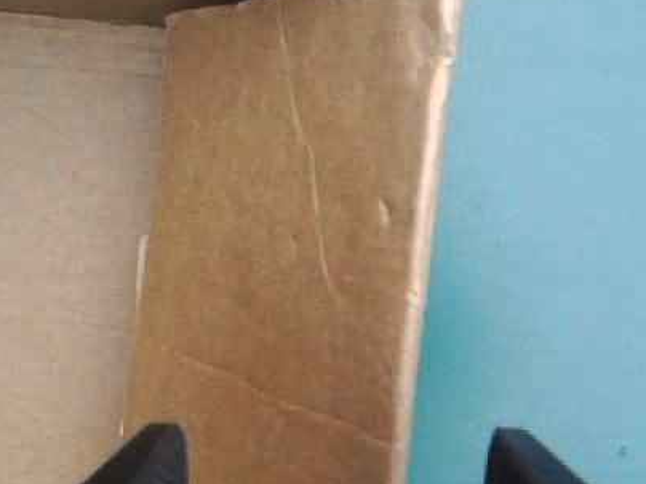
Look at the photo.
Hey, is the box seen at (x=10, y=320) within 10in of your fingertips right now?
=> Yes
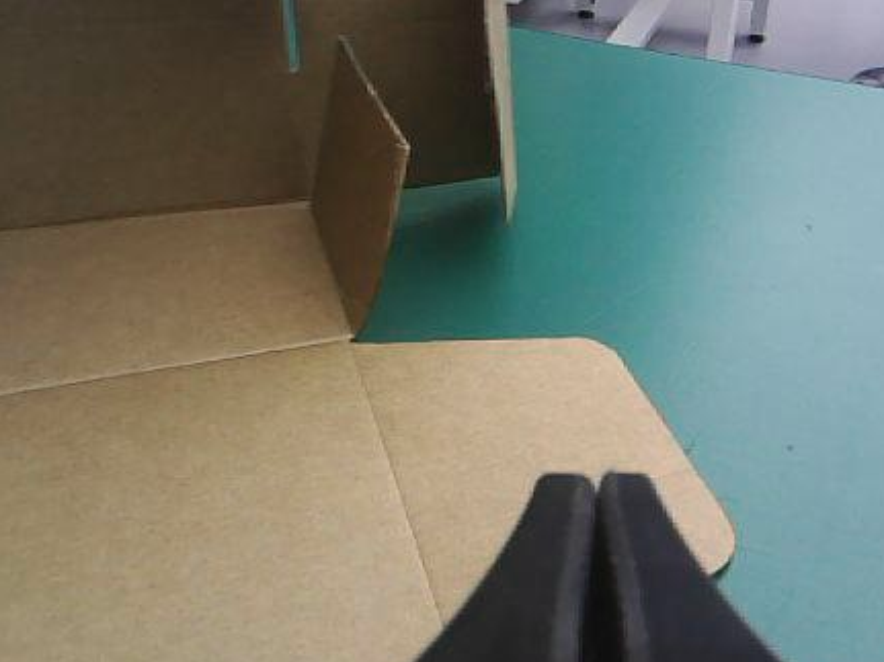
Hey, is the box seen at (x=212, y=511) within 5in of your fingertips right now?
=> No
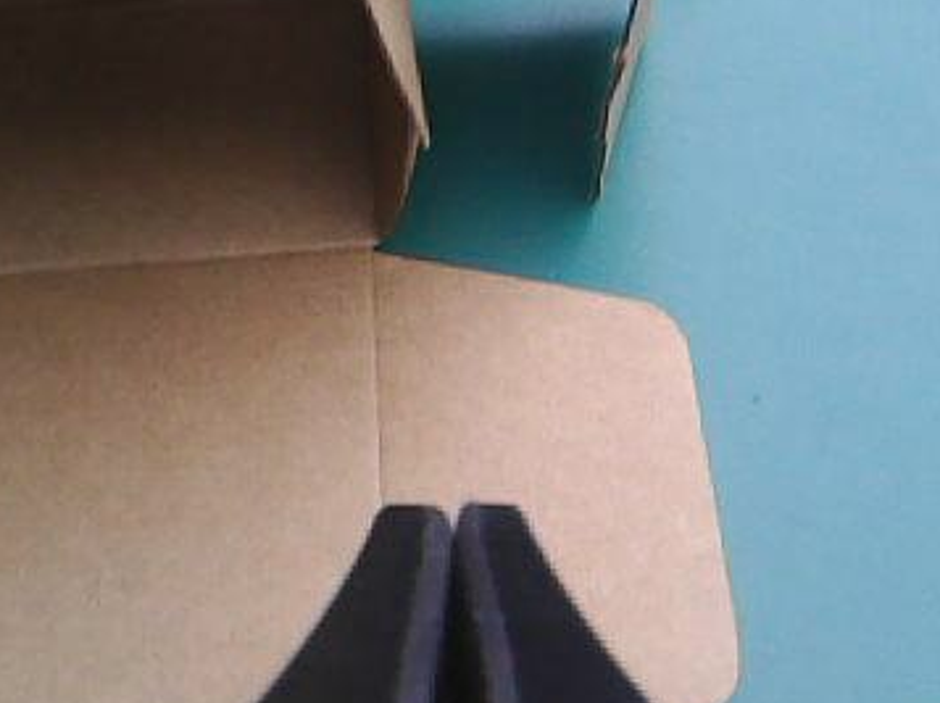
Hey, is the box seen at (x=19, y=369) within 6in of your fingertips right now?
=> No
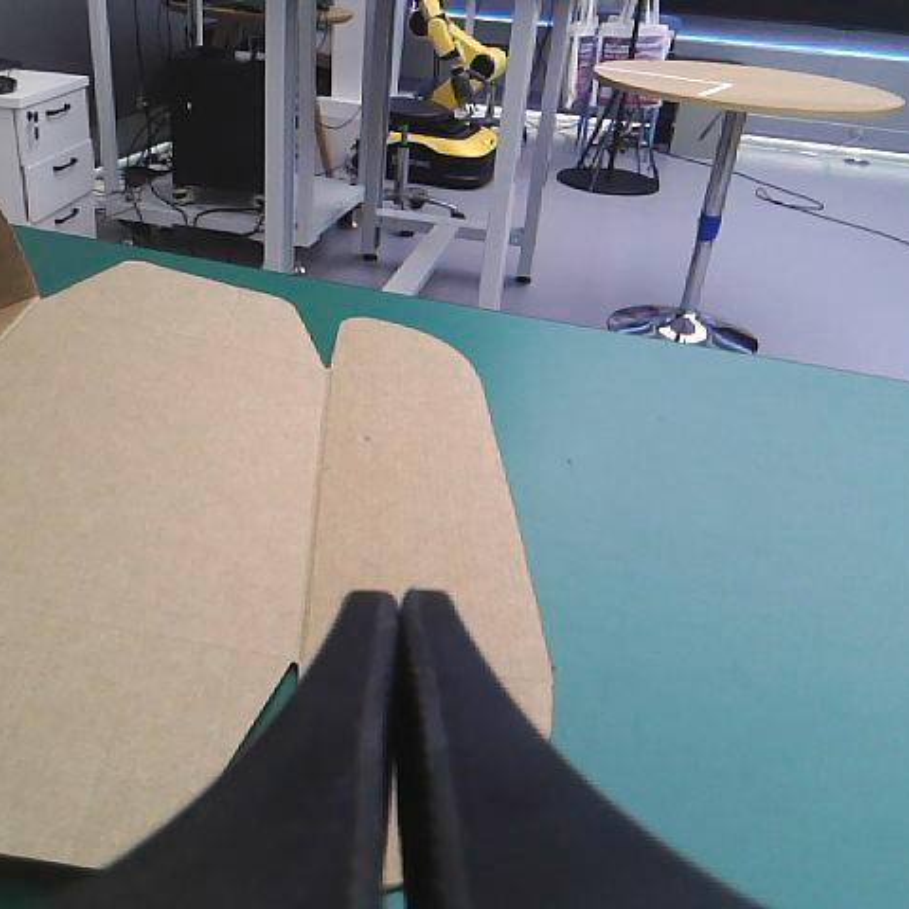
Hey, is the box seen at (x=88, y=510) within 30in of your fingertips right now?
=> Yes
